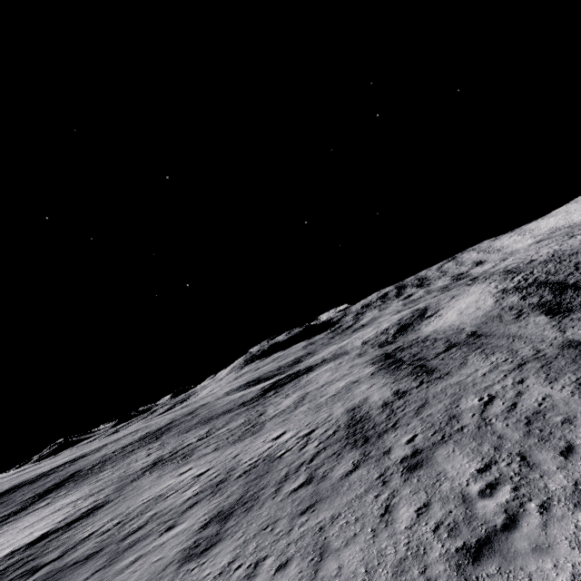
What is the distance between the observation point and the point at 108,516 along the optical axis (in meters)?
18.9

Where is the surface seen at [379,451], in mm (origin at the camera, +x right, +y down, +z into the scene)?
(3732, 6726, 12125)

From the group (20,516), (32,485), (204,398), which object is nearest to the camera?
(20,516)

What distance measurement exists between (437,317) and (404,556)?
1646 inches

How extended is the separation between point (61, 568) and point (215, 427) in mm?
19311

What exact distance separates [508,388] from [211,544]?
13.6 m

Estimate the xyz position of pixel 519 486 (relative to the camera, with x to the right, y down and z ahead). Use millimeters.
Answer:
(5739, 4898, 7273)

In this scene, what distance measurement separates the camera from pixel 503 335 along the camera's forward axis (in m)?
22.3

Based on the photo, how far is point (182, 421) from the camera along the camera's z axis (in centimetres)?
4553

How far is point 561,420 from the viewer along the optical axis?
9172 millimetres

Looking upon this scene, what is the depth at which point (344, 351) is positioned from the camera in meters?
51.7

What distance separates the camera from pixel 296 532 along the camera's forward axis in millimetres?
9188

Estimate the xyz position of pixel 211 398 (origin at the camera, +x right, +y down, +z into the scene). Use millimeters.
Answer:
(-19739, 26958, 72188)

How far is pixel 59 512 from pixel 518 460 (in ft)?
114

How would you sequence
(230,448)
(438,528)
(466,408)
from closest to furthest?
(438,528)
(466,408)
(230,448)

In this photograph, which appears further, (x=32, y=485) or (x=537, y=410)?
(x=32, y=485)

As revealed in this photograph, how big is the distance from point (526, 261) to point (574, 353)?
4726 cm

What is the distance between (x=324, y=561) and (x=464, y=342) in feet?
72.8

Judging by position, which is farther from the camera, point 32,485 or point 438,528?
point 32,485

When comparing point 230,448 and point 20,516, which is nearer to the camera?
point 230,448

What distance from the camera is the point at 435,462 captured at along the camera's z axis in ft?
32.1

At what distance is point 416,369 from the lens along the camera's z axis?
22281mm

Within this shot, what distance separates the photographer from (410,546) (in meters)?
6.80
